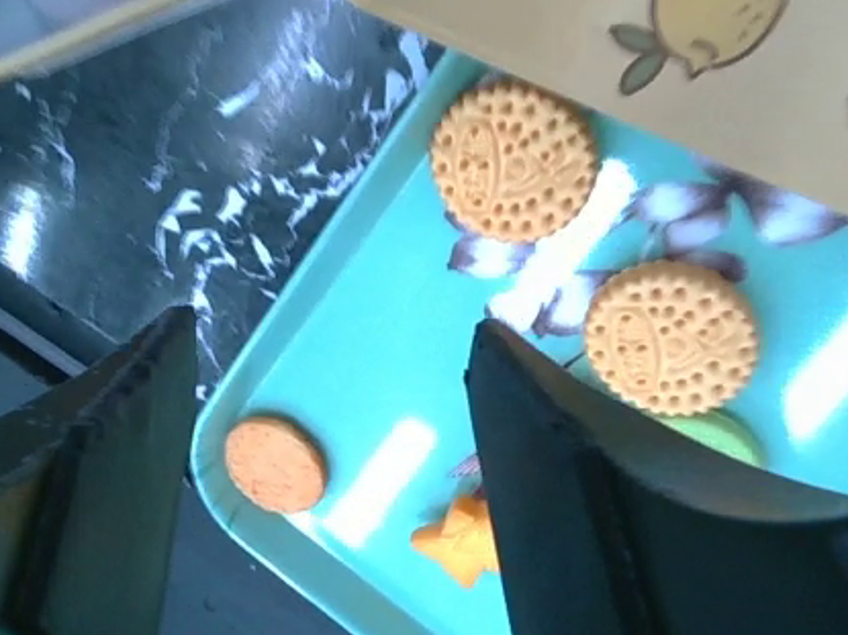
If the gripper pushed the orange cookie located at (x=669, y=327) sideways away from itself, which way would the orange cookie slide, left or right, from the camera's view?
right

Would shifting the gripper to the right, as the camera sees it, shrink its sideways misalignment with the orange cookie?
yes

